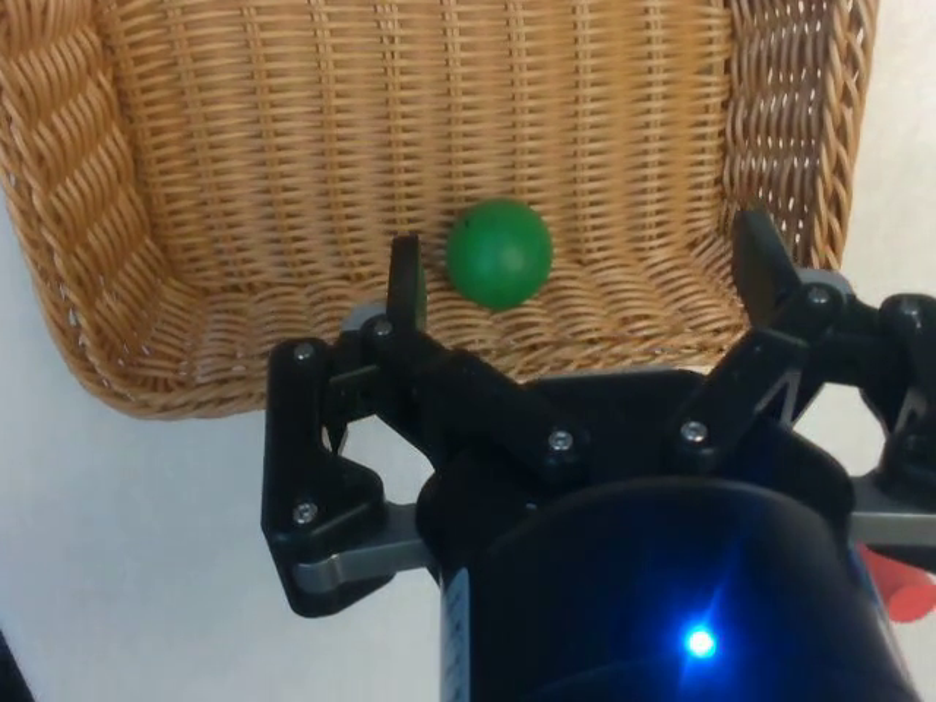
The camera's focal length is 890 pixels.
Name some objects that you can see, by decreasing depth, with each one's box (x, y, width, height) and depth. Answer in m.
1. brown wicker basket: [0, 0, 876, 417]; 0.362 m
2. green ball: [448, 199, 105, 113]; 0.356 m

